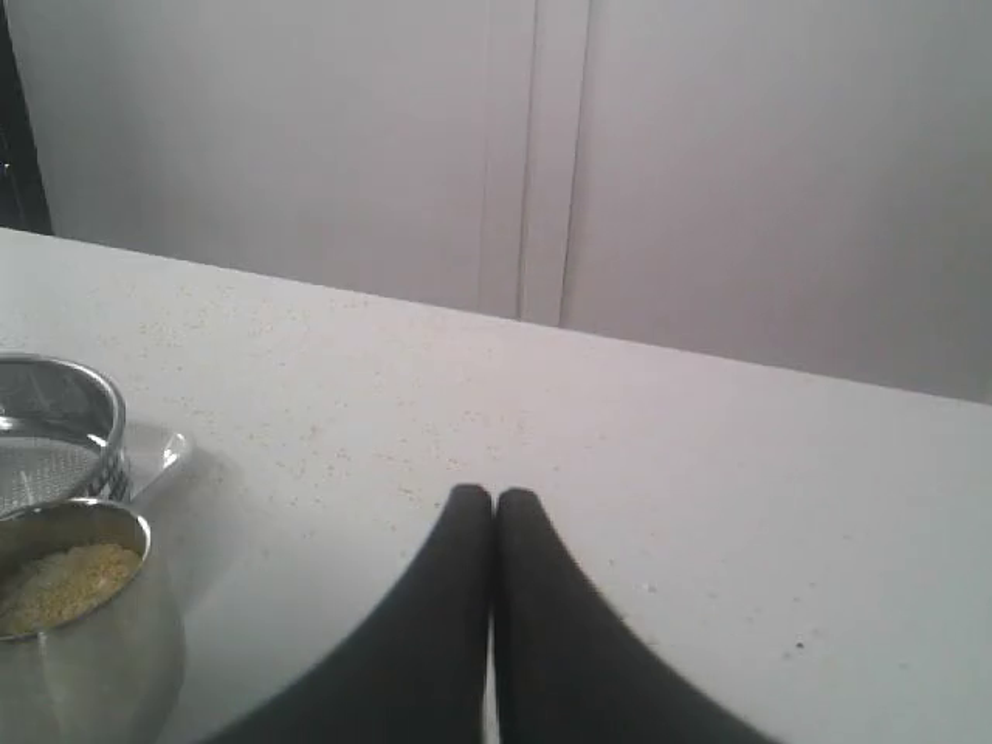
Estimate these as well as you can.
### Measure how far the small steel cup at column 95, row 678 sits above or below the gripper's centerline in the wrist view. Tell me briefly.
It's 4.2 in down.

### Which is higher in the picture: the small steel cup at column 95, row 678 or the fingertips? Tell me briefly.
The fingertips are higher in the picture.

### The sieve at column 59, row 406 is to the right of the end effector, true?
no

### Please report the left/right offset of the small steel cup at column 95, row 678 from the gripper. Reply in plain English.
Roughly 4.7 in to the left for the small steel cup at column 95, row 678.

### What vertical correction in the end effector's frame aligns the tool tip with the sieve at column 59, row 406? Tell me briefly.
Move the gripper 4.3 in down.

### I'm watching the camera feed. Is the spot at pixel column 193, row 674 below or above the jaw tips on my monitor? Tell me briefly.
In the camera image, the spot at pixel column 193, row 674 is below the jaw tips.

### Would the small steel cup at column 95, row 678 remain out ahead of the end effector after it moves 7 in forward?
no

